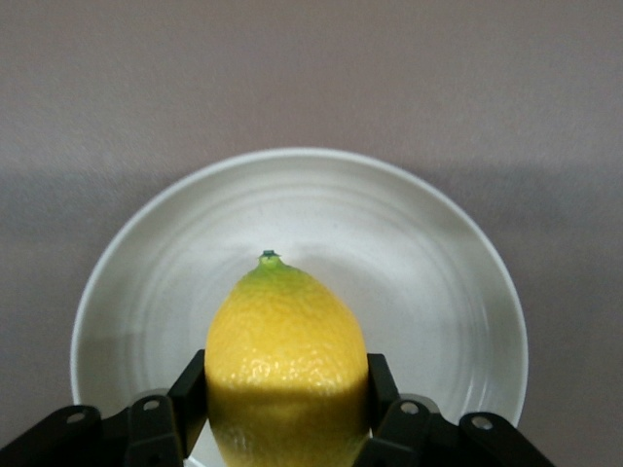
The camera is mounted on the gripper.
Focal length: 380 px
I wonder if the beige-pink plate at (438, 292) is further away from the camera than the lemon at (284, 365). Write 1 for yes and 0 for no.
1
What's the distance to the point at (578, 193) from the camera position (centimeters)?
18.1 cm
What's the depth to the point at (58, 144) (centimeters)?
17.1 cm
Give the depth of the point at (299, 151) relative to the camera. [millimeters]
158 mm
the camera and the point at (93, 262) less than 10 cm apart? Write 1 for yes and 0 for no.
0
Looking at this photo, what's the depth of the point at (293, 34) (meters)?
0.167 m
